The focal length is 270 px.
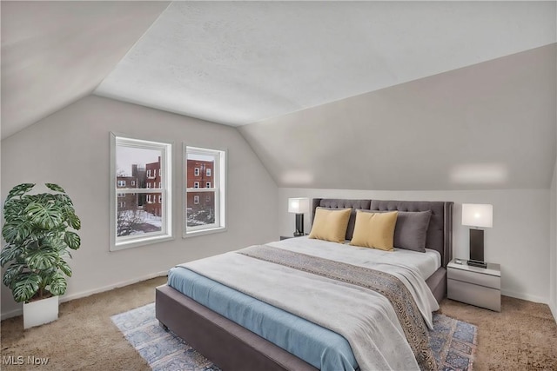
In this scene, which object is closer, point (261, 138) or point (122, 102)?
point (122, 102)

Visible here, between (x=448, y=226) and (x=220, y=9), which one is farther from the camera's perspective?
(x=448, y=226)

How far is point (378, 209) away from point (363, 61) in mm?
2349

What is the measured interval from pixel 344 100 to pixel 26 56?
2.79 m

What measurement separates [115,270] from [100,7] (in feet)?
10.4

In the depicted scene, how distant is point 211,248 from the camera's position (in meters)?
4.55

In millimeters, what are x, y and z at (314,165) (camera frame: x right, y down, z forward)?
(612, -339, 4527)

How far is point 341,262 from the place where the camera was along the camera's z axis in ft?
8.79

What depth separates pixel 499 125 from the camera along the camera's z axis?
2.67 metres

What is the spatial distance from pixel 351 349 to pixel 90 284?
3.23 m

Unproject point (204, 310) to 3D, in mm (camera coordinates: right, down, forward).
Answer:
(-580, 989, 2107)

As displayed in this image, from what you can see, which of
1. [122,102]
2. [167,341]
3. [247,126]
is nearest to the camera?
[167,341]

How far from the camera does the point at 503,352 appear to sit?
7.00 feet

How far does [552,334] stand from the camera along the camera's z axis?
2.39 metres

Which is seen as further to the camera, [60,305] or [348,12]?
[60,305]

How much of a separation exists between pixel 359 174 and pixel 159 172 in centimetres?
304

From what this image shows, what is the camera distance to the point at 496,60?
216 cm

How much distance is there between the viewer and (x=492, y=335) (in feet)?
7.75

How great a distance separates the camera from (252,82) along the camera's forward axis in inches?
108

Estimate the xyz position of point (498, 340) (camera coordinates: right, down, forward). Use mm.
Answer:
(1890, 1332, 2297)

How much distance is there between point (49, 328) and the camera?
2488mm

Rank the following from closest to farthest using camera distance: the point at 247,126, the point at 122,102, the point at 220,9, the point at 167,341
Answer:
the point at 220,9, the point at 167,341, the point at 122,102, the point at 247,126

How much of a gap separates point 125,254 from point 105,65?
7.81ft
